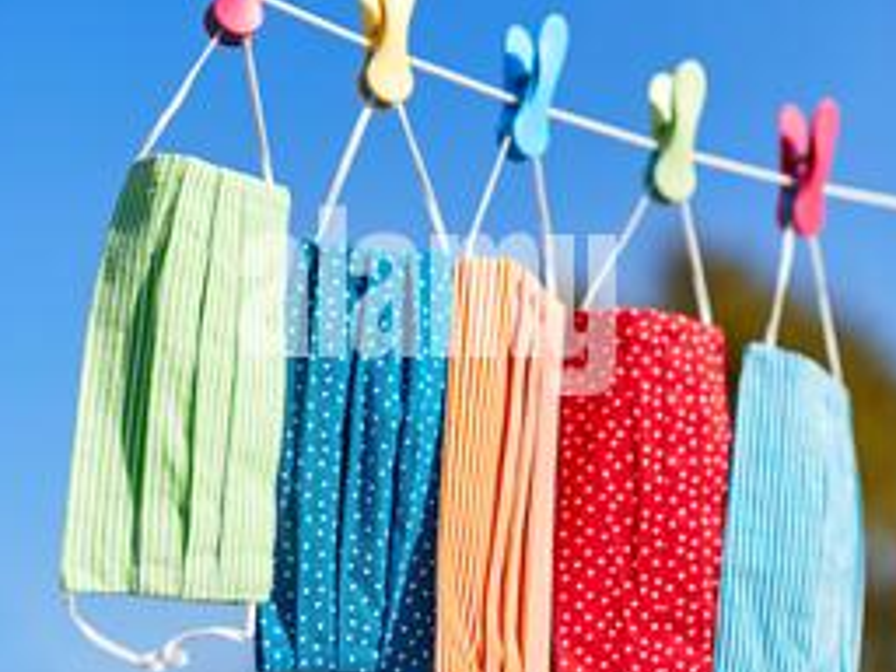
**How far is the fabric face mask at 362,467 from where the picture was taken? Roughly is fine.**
159 cm, roughly.

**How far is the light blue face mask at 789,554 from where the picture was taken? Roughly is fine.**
171 cm, roughly.

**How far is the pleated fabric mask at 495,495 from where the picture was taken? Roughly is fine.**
160 cm, roughly.

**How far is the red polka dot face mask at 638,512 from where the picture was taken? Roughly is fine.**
167 cm, roughly.

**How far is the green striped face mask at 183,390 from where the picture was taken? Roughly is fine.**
154 cm, roughly.

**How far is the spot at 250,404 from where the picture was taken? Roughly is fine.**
155 cm, roughly.

